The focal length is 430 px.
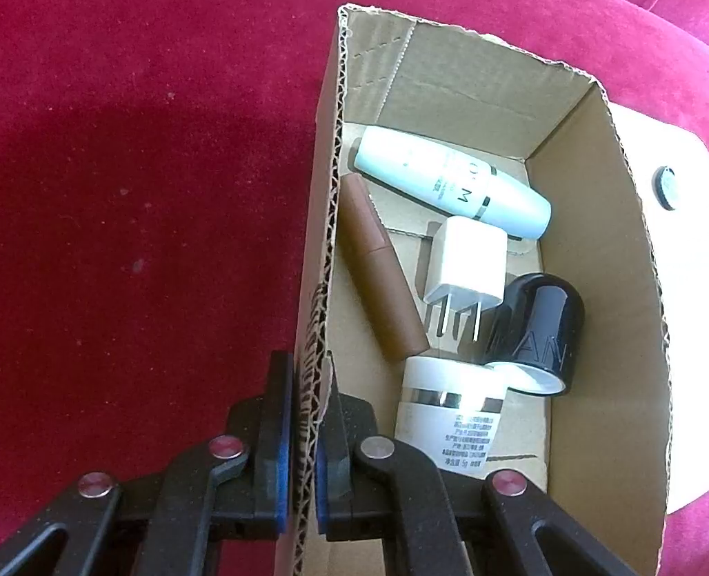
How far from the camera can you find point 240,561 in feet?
0.431

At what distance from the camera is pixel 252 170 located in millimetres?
182

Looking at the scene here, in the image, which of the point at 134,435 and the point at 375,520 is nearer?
the point at 375,520

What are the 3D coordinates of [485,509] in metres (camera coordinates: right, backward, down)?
(0.026, -0.071, 0.042)

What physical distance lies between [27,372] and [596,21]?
48.0 centimetres

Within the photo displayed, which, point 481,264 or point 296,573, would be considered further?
point 481,264

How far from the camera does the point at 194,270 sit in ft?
0.536

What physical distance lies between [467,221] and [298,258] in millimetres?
69

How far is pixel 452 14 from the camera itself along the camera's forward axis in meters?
0.245

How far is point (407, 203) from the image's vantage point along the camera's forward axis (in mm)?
174

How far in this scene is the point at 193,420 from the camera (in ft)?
0.477

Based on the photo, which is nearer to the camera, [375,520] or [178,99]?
[375,520]

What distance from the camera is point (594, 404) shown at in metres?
0.143

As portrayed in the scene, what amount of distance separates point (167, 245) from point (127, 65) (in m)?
0.121

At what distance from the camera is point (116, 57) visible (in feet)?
0.635

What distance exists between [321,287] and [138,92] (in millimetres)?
172

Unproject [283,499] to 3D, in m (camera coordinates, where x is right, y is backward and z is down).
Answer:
(-0.012, -0.074, 0.041)

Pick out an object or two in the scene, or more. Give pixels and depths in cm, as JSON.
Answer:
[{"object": "black jar", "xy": [535, 333], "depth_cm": 14.0}, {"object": "crimson velvet armchair", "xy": [63, 226], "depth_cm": 15.9}, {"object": "brown tube", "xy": [380, 267], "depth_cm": 15.5}, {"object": "white plug adapter", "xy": [463, 271], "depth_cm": 15.2}, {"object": "open cardboard box", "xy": [628, 261], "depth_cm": 13.4}, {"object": "pale blue bottle", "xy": [449, 181], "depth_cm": 16.2}]
